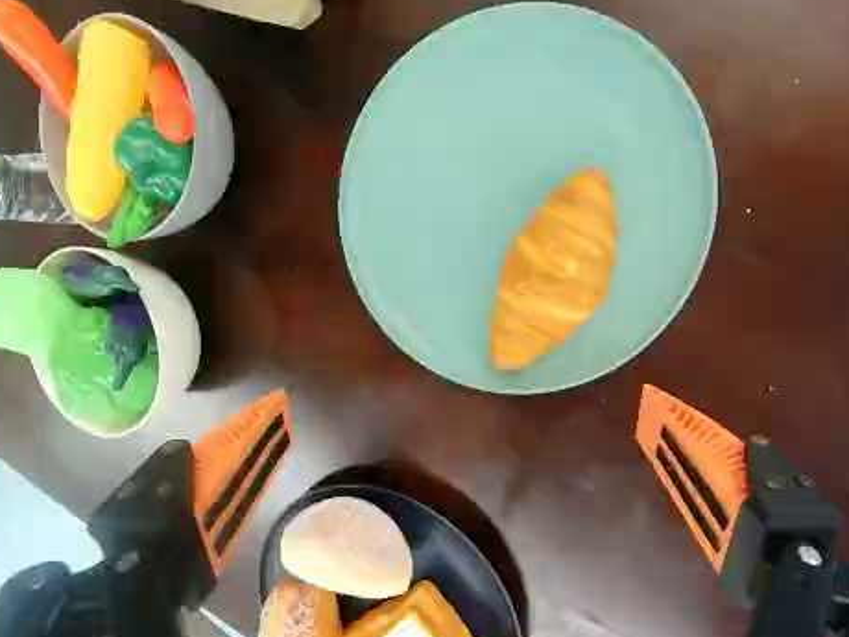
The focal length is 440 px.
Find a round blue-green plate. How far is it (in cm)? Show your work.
Pixel: (438, 157)
Edge pixels: (527, 2), (527, 394)
Span in the image = 394 - 2 = 392 px
Real span ≈ 25.8 cm
Depth = focal length × real span / span in the image = 440 × 25.8 / 392 = 29.0 cm
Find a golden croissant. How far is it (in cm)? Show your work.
Pixel: (556, 270)
Edge pixels: (536, 358), (577, 172)
Span in the image = √((577 - 536)² + (358 - 172)²) = 190 px
Real span ≈ 12.2 cm
Depth = focal length × real span / span in the image = 440 × 12.2 / 190 = 28.3 cm
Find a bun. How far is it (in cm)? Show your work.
Pixel: (346, 547)
Edge pixels: (284, 527), (412, 565)
Span in the image = √((412 - 284)² + (565 - 527)²) = 134 px
Real span ≈ 10.7 cm
Depth = focal length × real span / span in the image = 440 × 10.7 / 134 = 35.1 cm
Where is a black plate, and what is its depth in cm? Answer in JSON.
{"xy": [502, 606], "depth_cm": 35.5}
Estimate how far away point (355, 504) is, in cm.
37.0
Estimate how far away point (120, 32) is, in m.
0.321
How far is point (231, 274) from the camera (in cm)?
39.7
